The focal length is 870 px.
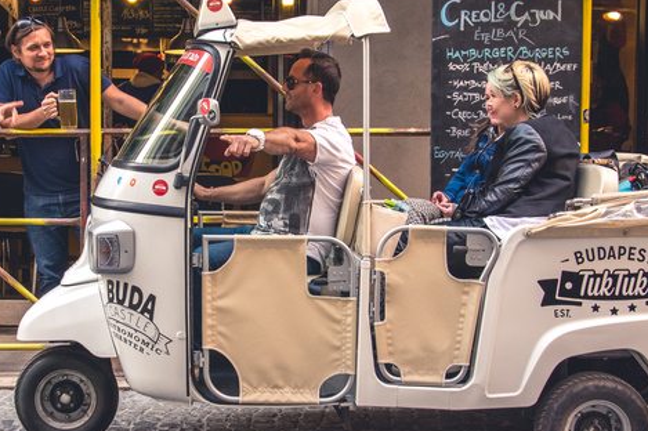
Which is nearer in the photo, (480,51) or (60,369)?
(60,369)

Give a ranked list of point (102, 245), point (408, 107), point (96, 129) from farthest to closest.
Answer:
1. point (408, 107)
2. point (96, 129)
3. point (102, 245)

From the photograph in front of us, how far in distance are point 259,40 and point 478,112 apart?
2.53 m

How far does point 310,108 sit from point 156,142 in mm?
849

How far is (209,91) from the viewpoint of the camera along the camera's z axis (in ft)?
13.9

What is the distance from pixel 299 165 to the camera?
4.52m

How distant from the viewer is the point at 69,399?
14.4 feet

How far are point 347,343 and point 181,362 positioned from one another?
0.80 meters

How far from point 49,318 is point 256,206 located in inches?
185

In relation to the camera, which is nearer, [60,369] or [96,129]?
[60,369]

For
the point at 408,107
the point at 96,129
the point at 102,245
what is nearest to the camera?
the point at 102,245

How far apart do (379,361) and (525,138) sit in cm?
129

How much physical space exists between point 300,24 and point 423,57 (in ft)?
12.1

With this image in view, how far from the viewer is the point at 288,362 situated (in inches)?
163

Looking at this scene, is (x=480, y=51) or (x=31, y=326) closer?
(x=31, y=326)

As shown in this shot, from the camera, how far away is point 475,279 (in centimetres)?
418

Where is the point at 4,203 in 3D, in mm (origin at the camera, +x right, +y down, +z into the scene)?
(-2746, -98, 7285)

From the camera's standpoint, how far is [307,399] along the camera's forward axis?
13.7ft

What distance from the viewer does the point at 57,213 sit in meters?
5.82

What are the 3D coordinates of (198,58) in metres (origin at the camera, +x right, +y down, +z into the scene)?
(-0.63, -0.79, 4.31)

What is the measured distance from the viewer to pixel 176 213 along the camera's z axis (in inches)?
163

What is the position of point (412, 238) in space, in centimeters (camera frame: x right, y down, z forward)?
(41, 10, 412)

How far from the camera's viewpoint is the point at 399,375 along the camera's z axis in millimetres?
4244
